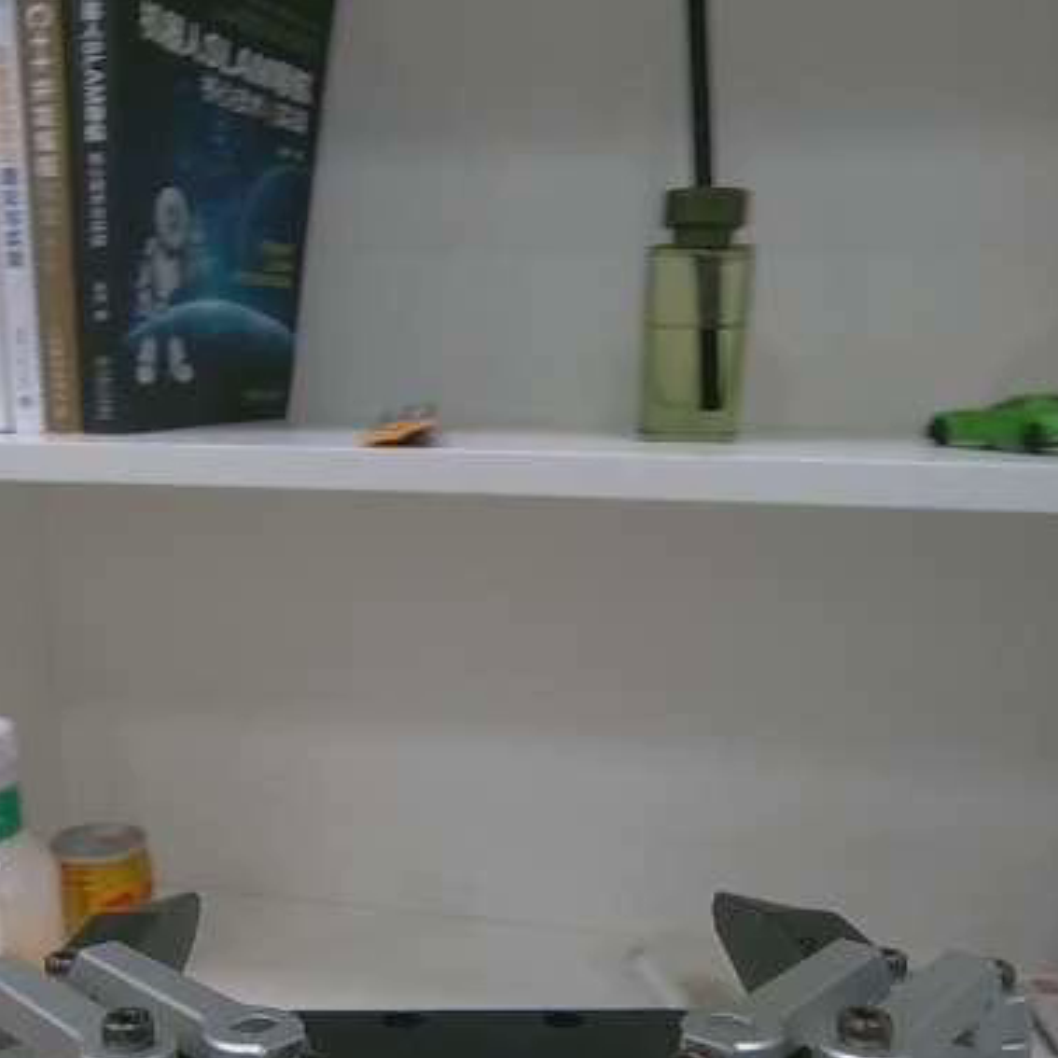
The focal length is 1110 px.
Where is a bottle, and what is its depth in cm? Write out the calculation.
Location: (698, 275)
Edge pixels: (649, 311), (749, 316)
Apparent size = √((749 - 649)² + (316 - 311)²) = 100 px
Actual size ≈ 4.6 cm
Depth = focal length · actual size / apparent size = 1110 · 4.6 / 100 = 51.1 cm
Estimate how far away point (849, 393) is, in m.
0.645
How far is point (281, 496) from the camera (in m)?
0.729
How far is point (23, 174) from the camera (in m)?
0.524
